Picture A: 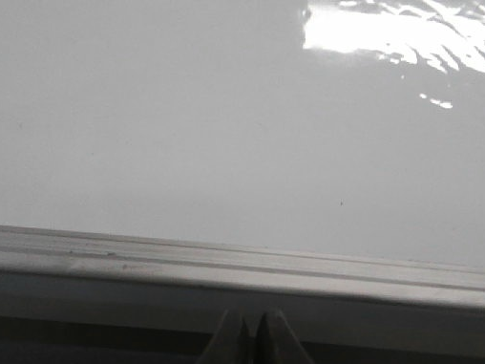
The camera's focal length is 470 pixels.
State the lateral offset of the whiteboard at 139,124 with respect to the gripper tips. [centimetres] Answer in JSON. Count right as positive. {"right_cm": -5.0}
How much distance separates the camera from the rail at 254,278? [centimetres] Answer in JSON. {"result_cm": 19.3}
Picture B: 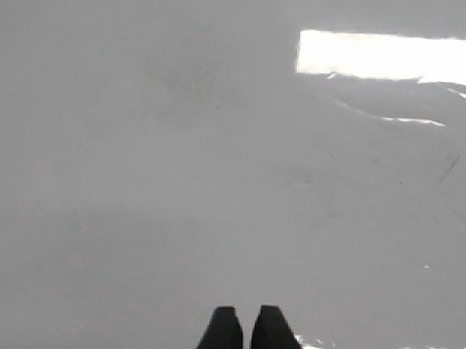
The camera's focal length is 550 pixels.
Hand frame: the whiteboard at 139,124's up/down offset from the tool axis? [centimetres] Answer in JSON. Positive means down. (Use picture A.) {"down_cm": -3.3}
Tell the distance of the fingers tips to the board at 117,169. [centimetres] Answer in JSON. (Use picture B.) {"result_cm": 15.3}
